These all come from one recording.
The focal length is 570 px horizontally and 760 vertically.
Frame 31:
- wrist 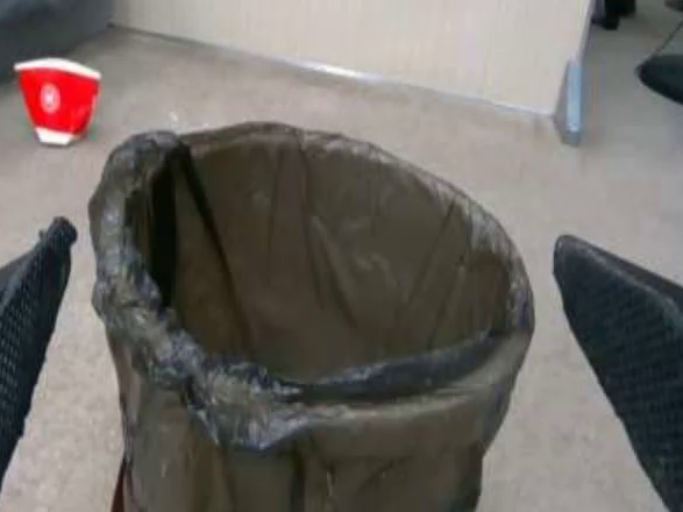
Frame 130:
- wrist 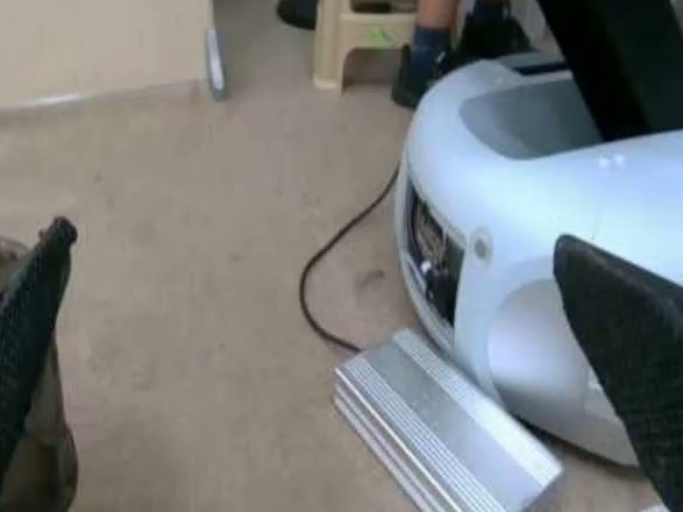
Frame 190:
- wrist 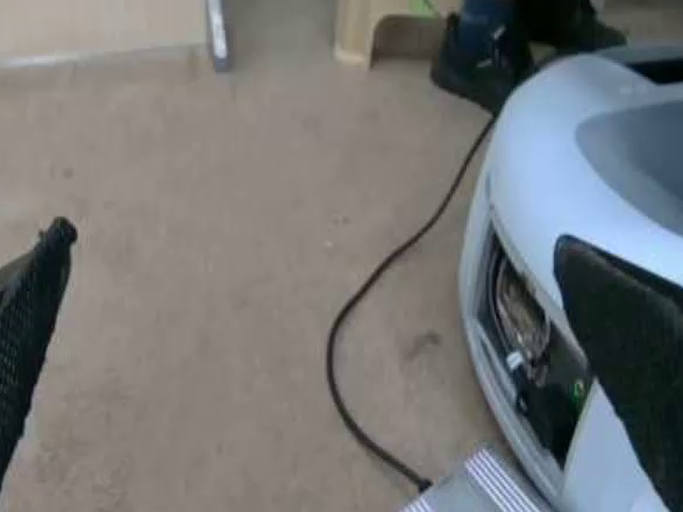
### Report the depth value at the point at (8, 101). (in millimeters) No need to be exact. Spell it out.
One thousand eighty millimetres.

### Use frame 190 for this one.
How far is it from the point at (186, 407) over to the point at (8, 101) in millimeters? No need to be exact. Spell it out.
Seven hundred seventy-seven millimetres.

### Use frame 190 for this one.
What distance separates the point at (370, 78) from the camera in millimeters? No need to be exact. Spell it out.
One thousand two hundred thirty-eight millimetres.

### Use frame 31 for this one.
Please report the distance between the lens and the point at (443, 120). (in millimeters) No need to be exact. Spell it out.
One thousand three hundred twenty-eight millimetres.

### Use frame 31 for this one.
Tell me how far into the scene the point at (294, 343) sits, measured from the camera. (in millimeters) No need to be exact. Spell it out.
Four hundred eighty millimetres.

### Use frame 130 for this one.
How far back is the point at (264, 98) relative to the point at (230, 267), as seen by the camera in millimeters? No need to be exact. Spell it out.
Five hundred thirty-two millimetres.

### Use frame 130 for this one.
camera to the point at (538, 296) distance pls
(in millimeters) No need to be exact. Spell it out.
Six hundred twenty-seven millimetres.

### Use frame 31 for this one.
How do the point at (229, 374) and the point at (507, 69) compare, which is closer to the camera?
The point at (229, 374).

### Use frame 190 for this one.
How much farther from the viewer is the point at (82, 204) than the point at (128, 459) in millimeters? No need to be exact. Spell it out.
Two hundred ninety-seven millimetres.

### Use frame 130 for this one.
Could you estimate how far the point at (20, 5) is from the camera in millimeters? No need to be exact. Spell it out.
One thousand three hundred thirty-nine millimetres.

